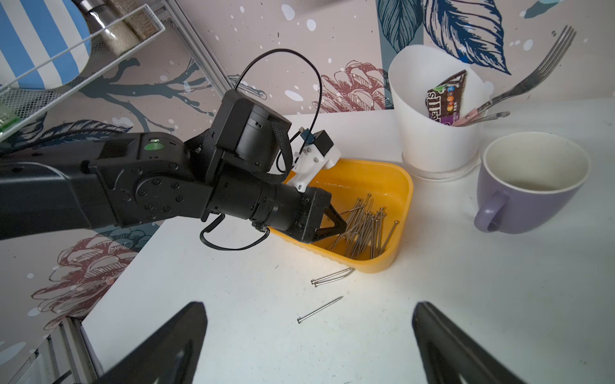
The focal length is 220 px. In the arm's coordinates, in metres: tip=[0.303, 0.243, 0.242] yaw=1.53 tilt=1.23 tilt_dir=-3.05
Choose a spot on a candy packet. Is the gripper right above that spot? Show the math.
Candy packet: pixel (446, 99)
Spot straight below the gripper: (377, 369)
Gap right in the picture ≈ 0.181 m
Gap up in the picture ≈ 0.302 m
Picture right, in the arm's axes = (cos(yaw), sin(yaw)) = (cos(1.53), sin(1.53)) = (0.041, 0.999)
Picture up, in the arm's axes = (-sin(yaw), cos(yaw)) = (-0.999, 0.041)
Move = gap right × picture right + gap up × picture up = 0.181 × (0.041, 0.999) + 0.302 × (-0.999, 0.041) = (-0.294, 0.193) m
New position = tip + move = (0.303, 0.243) + (-0.294, 0.193) = (0.009, 0.436) m
Distance to move = √((-0.294)² + 0.193²) = 0.352 m
Lined up (within 0.02 m)? 0.352 ≥ 0.02, so no
